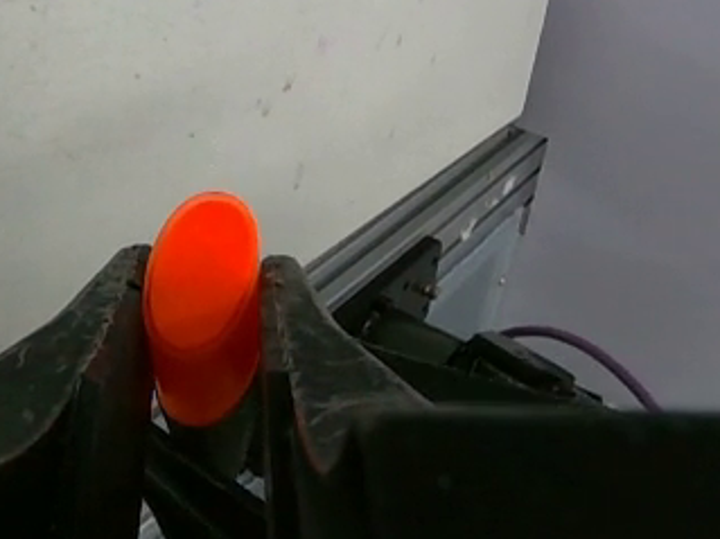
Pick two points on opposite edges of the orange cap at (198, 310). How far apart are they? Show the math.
True size ≈ 1.5 cm
Edges: (143, 310), (258, 310)
Size in pixels = 258 - 143 = 115 px
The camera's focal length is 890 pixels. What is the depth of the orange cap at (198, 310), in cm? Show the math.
Distance = focal length · true size / size in pixels = 890 · 1.5 / 115 = 11.6 cm
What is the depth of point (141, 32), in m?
0.29
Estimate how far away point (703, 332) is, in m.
0.70
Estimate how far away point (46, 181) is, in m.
0.28
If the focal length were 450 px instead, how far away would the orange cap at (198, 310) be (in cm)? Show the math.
Distance = focal length · true size / size in pixels = 450 · 1.5 / 115 = 5.9 cm
